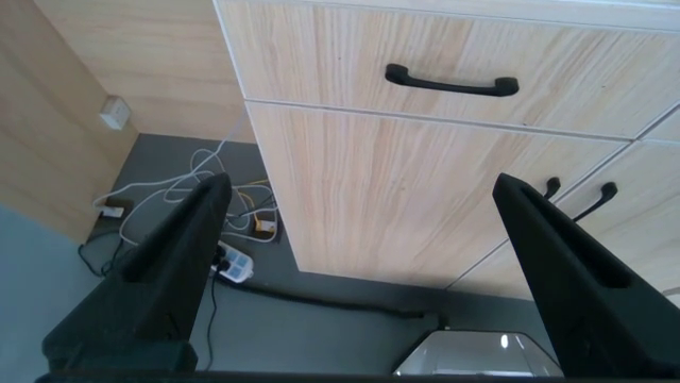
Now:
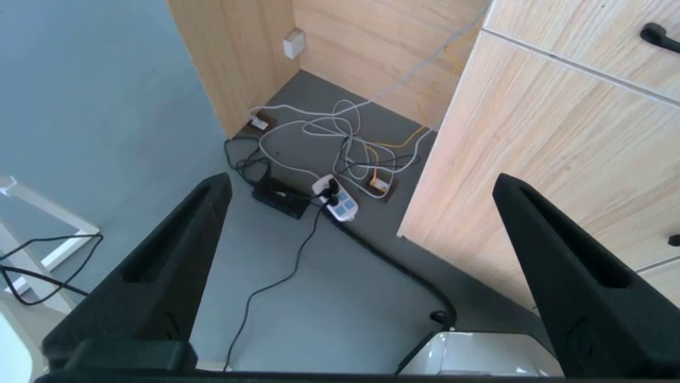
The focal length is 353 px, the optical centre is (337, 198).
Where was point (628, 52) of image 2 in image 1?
[388, 91]
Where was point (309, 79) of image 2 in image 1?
[153, 140]
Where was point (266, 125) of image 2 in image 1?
[121, 210]
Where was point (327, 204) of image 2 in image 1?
[220, 271]
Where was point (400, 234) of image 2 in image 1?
[302, 270]
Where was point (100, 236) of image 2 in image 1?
out of view
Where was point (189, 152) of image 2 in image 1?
[39, 278]
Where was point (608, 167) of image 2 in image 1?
[434, 179]
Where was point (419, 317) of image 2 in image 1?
[351, 345]
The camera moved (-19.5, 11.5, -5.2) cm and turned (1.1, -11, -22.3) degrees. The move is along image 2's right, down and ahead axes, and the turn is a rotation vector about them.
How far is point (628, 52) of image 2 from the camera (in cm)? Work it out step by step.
In image 1: (388, 91)
Lens distortion: small
Without the rotation = (388, 91) rotated by (-1.1, 11, 22.3) degrees = (496, 134)
Parallax in x = 496 - 628 = -132 px
Pixels from centre = 496 - 337 = 159 px
Depth = (focal length × move right - pixels from centre × move ahead) / parallax = (353 × (-19.5) - 159 × (-5.2)) / (-132) = (-6883.5 - (-826.8)) / (-132) = -6056.7 / (-132) = 45.9 cm
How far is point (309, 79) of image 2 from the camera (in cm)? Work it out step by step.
In image 1: (153, 140)
Lens distortion: small
Without the rotation = (153, 140) rotated by (-1.1, 11, 22.3) degrees = (262, 102)
Parallax in x = 262 - 309 = -47 px
Pixels from centre = 262 - 337 = -75 px
Depth = (focal length × move right - pixels from centre × move ahead) / parallax = (353 × (-19.5) - (-75) × (-5.2)) / (-47) = (-6883.5 - 390) / (-47) = -7273.5 / (-47) = 154.8 cm
